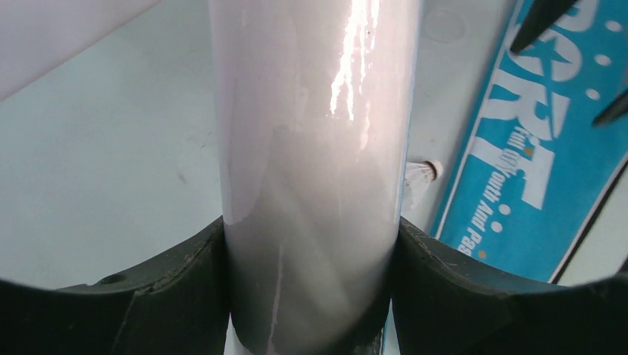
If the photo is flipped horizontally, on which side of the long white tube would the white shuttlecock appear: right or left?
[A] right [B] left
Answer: [B]
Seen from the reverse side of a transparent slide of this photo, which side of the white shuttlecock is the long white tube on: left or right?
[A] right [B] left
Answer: [A]
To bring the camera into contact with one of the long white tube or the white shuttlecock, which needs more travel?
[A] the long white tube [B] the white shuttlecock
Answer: [B]
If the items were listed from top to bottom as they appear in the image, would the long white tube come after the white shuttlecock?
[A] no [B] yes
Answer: [A]
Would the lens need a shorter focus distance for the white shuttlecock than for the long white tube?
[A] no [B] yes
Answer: [A]
